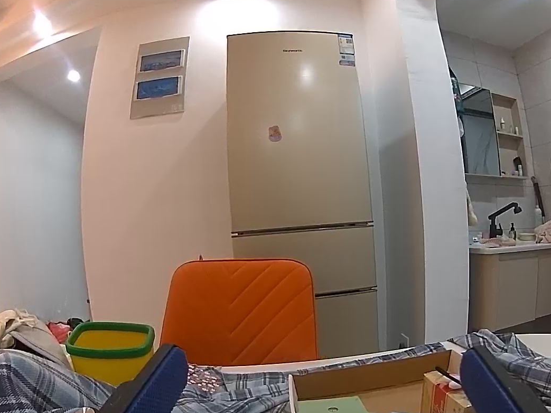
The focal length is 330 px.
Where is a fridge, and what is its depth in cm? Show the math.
Position in the image: (295, 129)
Edges: (230, 199), (369, 190)
Size in the image = sqrt((369 - 230)^2 + (199 - 190)^2) = 139 px
Physical size ≈ 51.2 cm
Depth = focal length * physical size / size in the image = 330 * 51.2 / 139 = 121.6 cm
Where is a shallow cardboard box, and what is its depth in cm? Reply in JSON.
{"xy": [385, 387], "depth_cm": 42.2}
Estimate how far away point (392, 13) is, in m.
1.290
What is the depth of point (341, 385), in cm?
41.1
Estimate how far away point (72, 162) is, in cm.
264.5
